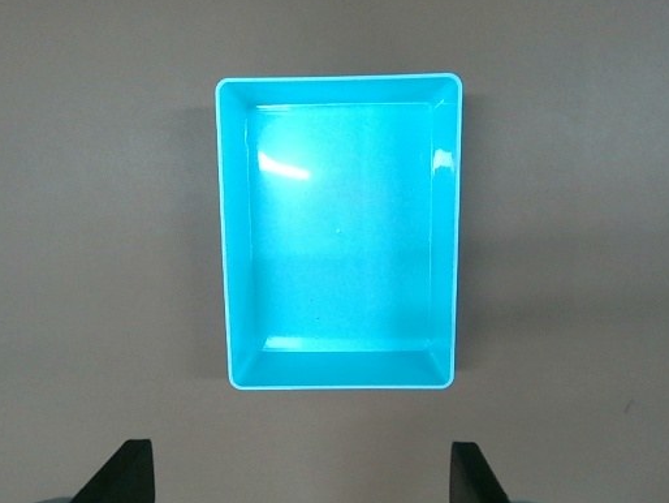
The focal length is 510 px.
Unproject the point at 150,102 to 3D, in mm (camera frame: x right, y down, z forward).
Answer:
(-216, -174, 600)

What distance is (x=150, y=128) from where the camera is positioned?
604mm

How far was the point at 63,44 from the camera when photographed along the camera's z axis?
593mm

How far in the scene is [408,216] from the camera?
0.612m

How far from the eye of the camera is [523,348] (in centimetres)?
63.0

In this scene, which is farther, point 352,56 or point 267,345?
point 267,345

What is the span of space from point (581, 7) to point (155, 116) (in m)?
0.503

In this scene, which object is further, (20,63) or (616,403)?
(616,403)

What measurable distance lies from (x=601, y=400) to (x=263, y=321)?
0.446 m

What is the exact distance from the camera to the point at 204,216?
2.019 feet

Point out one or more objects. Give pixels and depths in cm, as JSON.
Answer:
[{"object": "blue container", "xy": [341, 228], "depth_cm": 61.5}]

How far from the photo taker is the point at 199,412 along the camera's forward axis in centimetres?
64.7

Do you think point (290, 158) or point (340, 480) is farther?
point (340, 480)

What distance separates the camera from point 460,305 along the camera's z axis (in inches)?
24.57

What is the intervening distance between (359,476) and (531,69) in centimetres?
54.7

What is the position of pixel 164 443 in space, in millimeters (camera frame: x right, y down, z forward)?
(-226, 255, 653)

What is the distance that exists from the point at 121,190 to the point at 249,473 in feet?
1.309

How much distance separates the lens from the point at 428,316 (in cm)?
62.6
